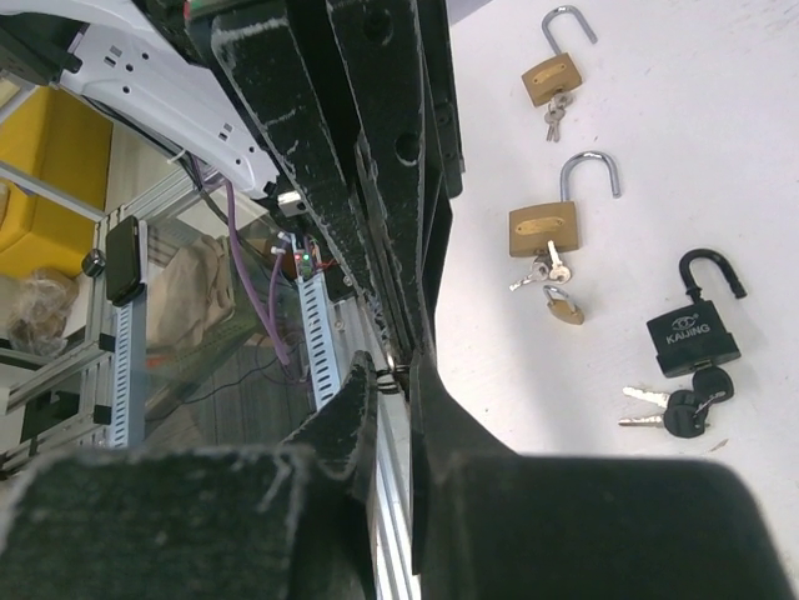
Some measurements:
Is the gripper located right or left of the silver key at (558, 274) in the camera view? left
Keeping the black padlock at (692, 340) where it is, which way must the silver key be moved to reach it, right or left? right
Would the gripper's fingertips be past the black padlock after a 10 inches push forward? yes
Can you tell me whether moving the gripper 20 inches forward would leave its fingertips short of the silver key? no
